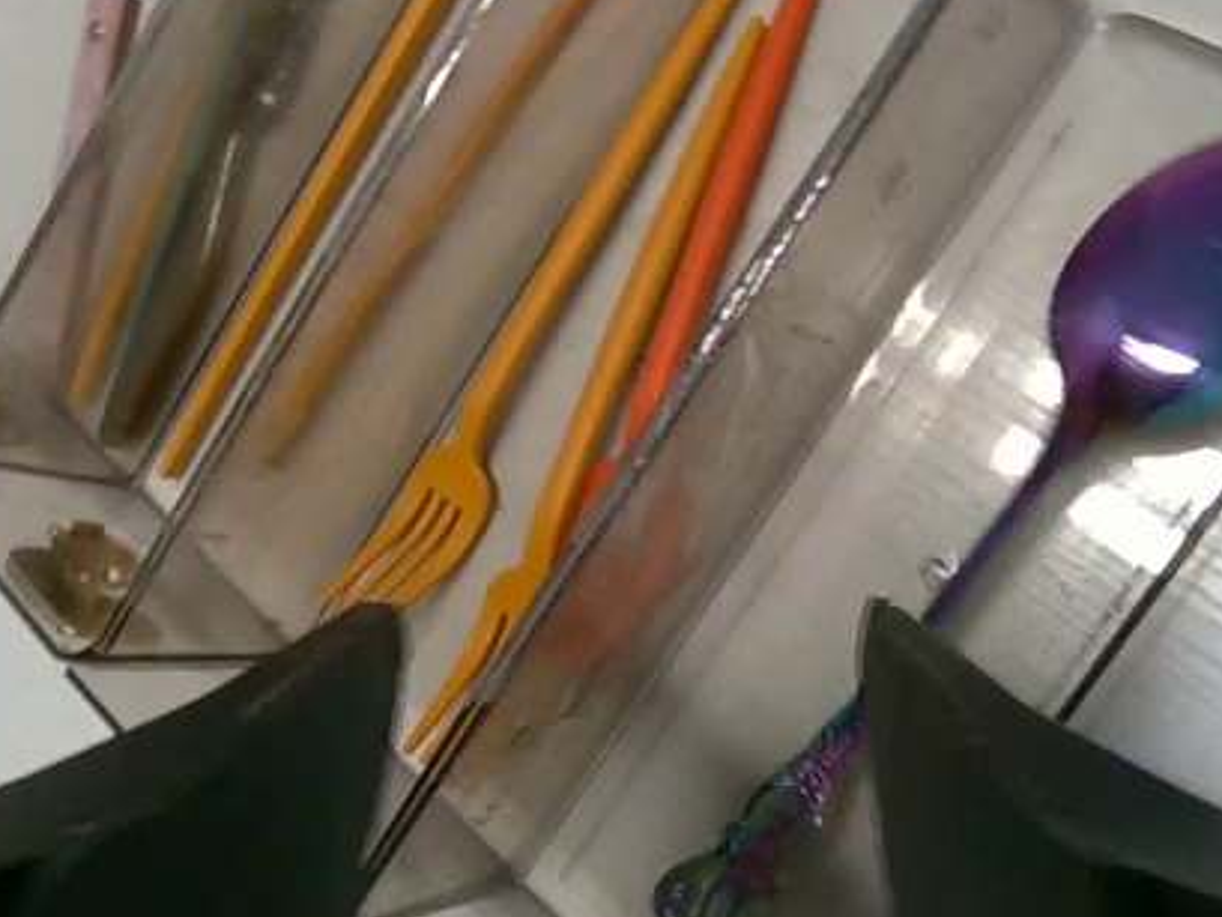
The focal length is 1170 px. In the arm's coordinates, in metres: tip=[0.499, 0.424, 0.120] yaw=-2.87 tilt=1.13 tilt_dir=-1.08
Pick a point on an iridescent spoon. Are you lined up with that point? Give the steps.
Iridescent spoon: at (1205, 279)
Spot straight below the gripper: (843, 671)
Gap right in the image ≈ 0.071 m
Gap up in the image ≈ 0.062 m
Image right, in the arm's axes = (cos(yaw), sin(yaw)) = (cos(-2.87), sin(-2.87)) = (-0.963, -0.268)
Image up, in the arm's axes = (-sin(yaw), cos(yaw)) = (0.268, -0.963)
Move = gap right × image right + gap up × image up = 0.071 × (-0.963, -0.268) + 0.062 × (0.268, -0.963) = (-0.052, -0.079) m
Target = tip + move = (0.499, 0.424) + (-0.052, -0.079) = (0.447, 0.345) m
Distance to move = √((-0.052)² + (-0.079)²) = 0.095 m
Lined up (within 0.02 m)? 0.095 ≥ 0.02, so no
